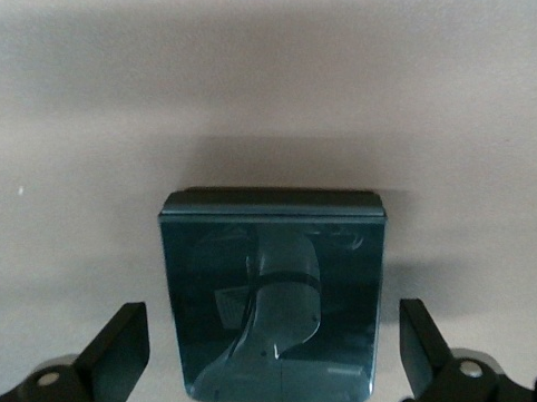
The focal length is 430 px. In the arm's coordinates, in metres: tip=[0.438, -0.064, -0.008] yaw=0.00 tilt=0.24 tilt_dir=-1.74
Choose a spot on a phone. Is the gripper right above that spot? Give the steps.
Phone: at (272, 293)
Going straight down, the gripper lands at: (273, 308)
Offset right in the picture ~ 0.002 m
Offset up in the picture ~ 0.021 m
Picture right, in the arm's axes = (cos(yaw), sin(yaw)) = (cos(0.00), sin(0.00)) = (1.000, 0.000)
Picture up, in the arm's axes = (-sin(yaw), cos(yaw)) = (0.000, 1.000)
Move = offset right * picture right + offset up * picture up = 0.002 * (1.000, 0.000) + 0.021 * (0.000, 1.000) = (0.002, 0.021) m
Goal = tip + move = (0.438, -0.064) + (0.002, 0.021) = (0.440, -0.043) m
Length of the move = sqrt(0.002**2 + 0.021**2) = 0.021 m
Lined up (within 0.02 m)? 0.021 >= 0.02, so no
